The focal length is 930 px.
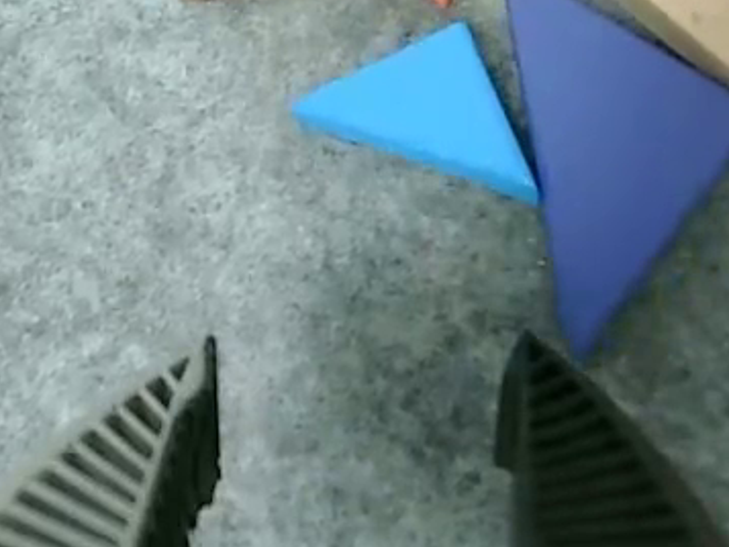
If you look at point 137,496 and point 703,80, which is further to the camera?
point 703,80

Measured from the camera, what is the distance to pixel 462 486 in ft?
0.461

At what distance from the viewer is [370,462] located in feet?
0.471

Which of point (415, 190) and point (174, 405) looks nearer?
point (174, 405)

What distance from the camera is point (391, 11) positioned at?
156 mm

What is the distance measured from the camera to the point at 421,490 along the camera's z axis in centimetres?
14.2

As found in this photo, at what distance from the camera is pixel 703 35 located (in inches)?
5.45

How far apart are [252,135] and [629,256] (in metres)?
0.064

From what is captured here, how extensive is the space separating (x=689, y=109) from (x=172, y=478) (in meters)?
0.089

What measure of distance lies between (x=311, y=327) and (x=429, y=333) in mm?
19

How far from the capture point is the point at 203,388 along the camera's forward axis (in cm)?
11.3

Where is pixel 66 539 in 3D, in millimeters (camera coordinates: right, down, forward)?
(-28, 25, 87)

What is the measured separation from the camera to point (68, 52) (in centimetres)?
16.8

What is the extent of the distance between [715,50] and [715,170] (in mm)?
18

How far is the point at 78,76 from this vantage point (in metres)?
0.167

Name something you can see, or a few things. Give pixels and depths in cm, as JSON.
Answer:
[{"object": "light blue triangle", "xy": [423, 105], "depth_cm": 14.5}, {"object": "dark blue triangle", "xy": [605, 147], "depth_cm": 13.8}]

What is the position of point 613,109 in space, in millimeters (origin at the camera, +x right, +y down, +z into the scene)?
(36, -24, 138)
